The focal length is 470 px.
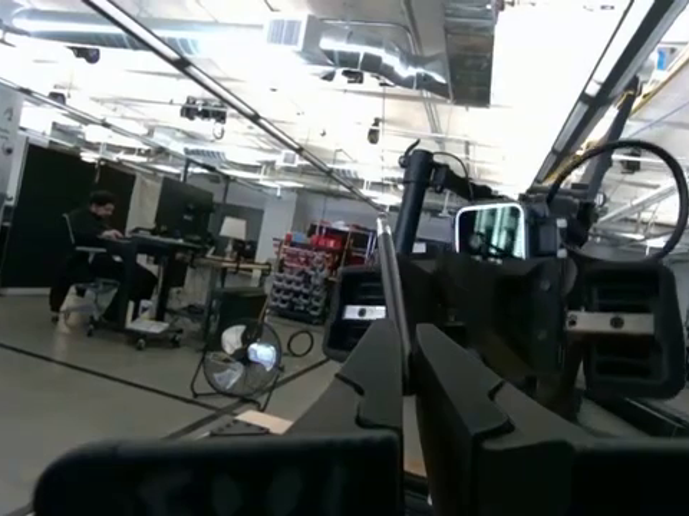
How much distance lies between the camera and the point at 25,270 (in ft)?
12.465

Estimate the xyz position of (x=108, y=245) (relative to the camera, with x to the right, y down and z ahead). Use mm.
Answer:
(-1997, -103, 4037)

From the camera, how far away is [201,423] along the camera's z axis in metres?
2.661

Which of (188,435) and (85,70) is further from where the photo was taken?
(85,70)

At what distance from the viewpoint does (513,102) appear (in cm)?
404.2

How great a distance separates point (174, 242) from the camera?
4040 mm

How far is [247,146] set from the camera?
554.1 cm

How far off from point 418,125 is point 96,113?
3.614m

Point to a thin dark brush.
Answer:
(389, 287)

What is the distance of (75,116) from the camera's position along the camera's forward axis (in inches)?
205.76

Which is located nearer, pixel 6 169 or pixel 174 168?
pixel 6 169

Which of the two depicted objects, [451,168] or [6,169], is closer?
[451,168]

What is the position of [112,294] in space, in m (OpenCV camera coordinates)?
(-1.982, 0.314, 4.076)

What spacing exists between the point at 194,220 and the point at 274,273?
4.451 ft

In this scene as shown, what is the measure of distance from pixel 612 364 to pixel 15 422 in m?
2.836

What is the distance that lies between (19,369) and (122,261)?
125.8cm

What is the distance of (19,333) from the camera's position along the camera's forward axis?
3.706m

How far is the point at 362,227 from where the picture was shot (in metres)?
5.508
